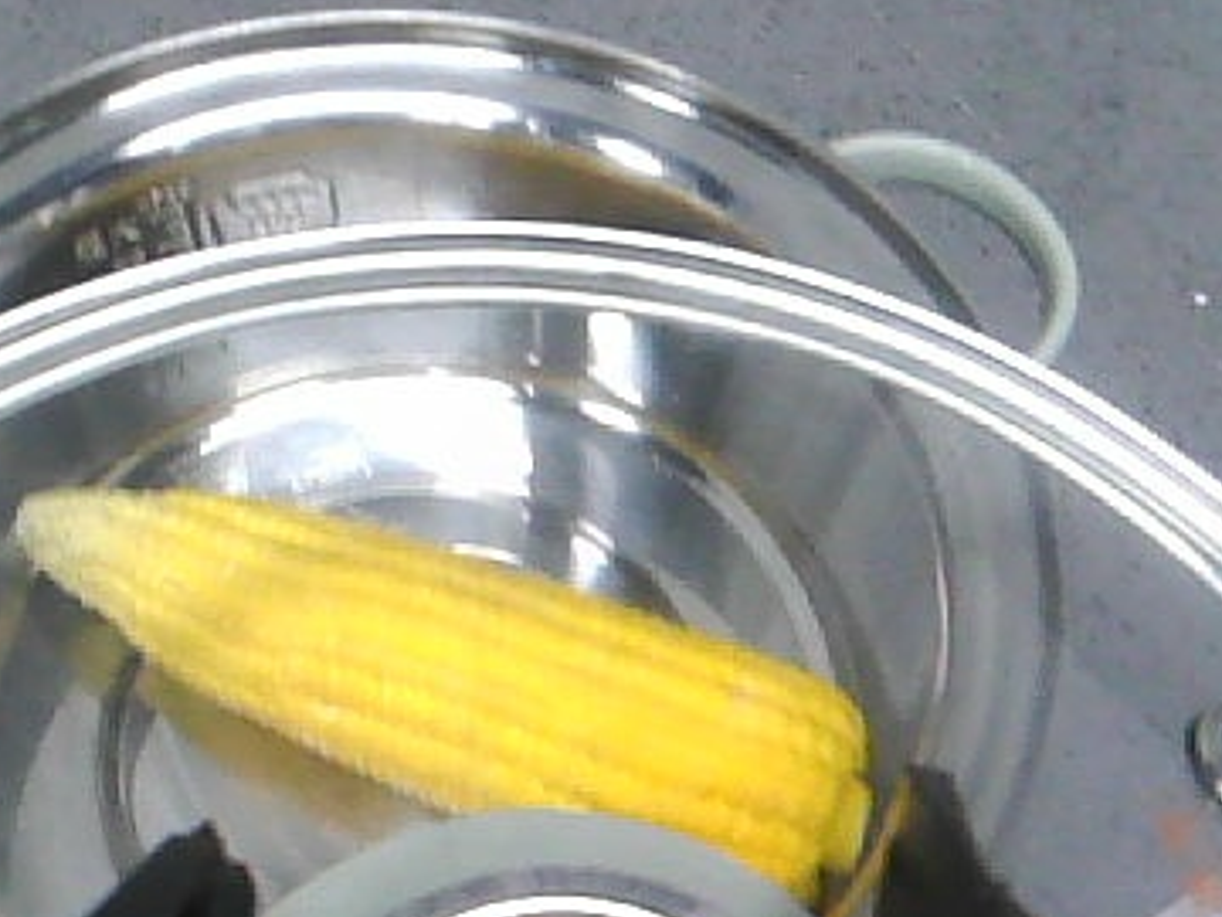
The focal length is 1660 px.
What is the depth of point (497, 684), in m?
0.285
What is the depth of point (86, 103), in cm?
33.7
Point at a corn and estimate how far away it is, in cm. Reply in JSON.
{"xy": [473, 684], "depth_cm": 28.5}
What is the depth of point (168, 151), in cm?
34.6
